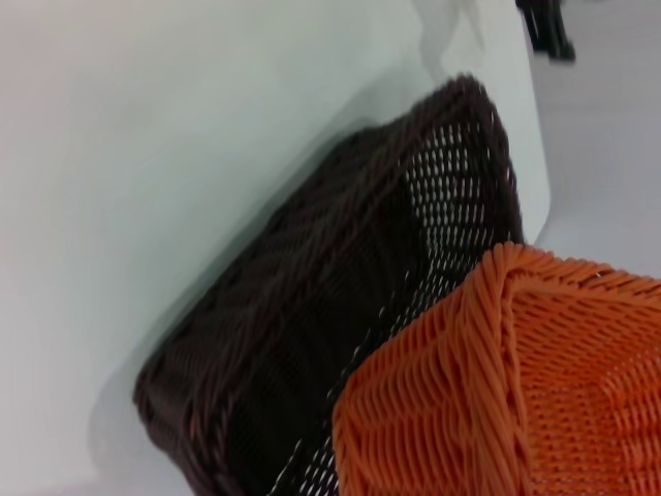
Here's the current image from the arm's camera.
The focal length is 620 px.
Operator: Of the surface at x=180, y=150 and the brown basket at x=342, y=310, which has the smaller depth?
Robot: the surface at x=180, y=150
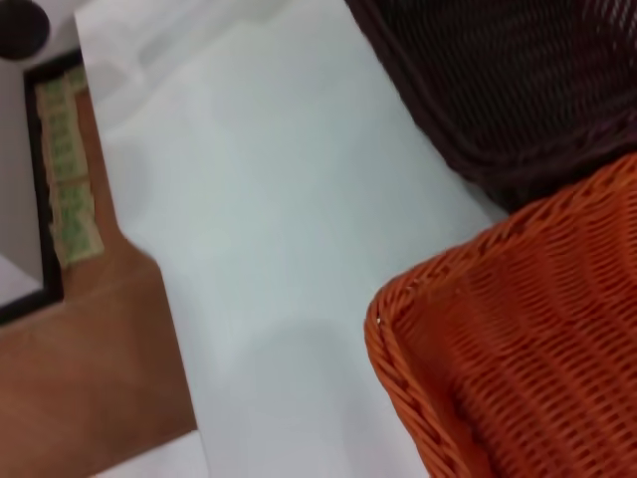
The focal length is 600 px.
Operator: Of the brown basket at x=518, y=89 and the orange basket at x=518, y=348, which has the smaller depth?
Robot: the orange basket
